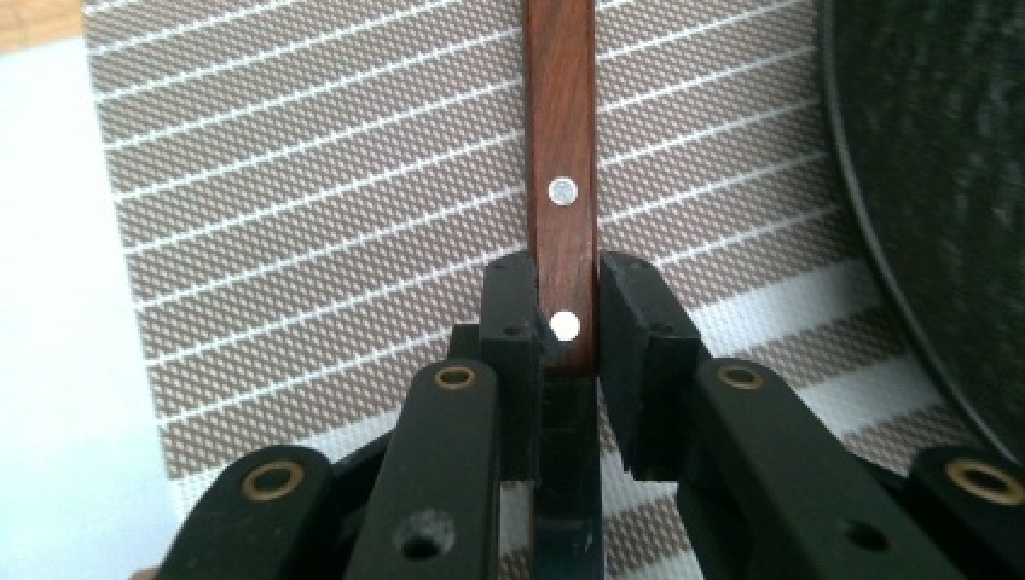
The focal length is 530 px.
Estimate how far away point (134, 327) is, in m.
0.11
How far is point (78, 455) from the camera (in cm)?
10.8
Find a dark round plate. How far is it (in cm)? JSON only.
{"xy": [924, 59], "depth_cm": 10.5}
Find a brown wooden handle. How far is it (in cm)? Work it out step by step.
Position in the image: (557, 242)
Edges: (529, 187), (594, 186)
Span in pixels = sqrt((594 - 529)^2 + (187 - 186)^2) = 65 px
Actual span: about 1.2 cm
Depth = focal length * actual span / span in pixels = 530 * 1.2 / 65 = 9.8 cm
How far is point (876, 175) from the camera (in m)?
0.10
